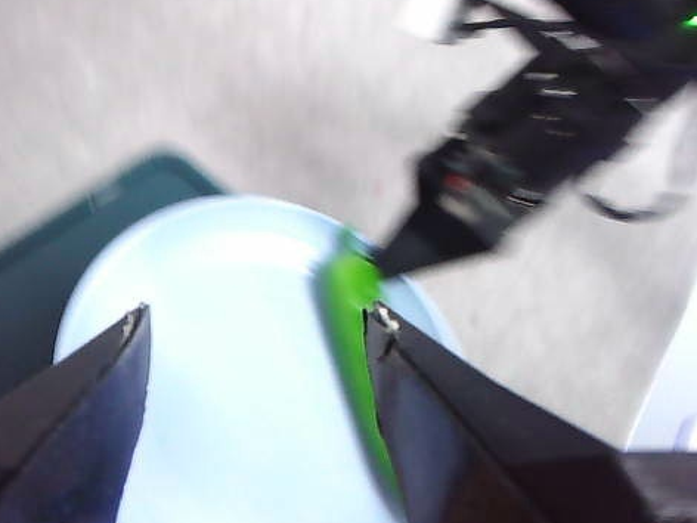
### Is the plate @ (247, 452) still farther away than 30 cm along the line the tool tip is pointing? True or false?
False.

